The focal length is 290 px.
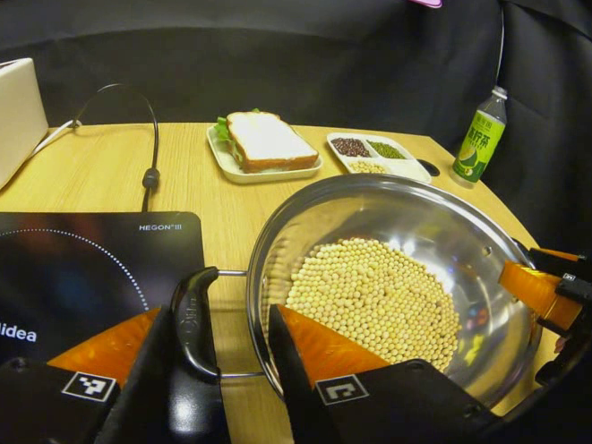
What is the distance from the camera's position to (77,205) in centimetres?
25.2

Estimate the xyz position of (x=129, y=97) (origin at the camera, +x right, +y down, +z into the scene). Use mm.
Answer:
(-326, -285, 451)

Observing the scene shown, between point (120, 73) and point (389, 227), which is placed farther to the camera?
point (120, 73)

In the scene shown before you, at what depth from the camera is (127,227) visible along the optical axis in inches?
8.03

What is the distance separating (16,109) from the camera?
221mm

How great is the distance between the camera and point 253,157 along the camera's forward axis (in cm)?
33.9

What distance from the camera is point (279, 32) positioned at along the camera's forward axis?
1.477ft

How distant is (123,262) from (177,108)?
1.532ft

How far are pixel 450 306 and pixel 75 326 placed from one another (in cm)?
31.1

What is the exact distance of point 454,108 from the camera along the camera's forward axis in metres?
0.747

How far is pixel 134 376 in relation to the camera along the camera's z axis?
77 mm

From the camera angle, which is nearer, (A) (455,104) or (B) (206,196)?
(B) (206,196)

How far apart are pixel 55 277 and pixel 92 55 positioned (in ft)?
1.665

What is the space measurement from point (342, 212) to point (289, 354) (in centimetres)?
16.8

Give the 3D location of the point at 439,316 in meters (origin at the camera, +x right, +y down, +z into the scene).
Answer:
(0.140, 0.102, 0.234)

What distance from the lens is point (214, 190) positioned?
0.329 meters

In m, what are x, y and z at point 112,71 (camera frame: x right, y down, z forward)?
(-0.344, -0.333, 0.397)

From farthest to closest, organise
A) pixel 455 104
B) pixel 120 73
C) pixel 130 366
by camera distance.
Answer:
pixel 455 104
pixel 120 73
pixel 130 366

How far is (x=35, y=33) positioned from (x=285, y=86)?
560mm

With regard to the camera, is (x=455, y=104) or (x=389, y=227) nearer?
(x=389, y=227)

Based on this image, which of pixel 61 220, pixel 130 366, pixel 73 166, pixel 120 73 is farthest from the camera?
pixel 120 73

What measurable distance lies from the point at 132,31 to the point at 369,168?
0.517 metres

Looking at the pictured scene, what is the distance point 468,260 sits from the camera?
0.262 metres
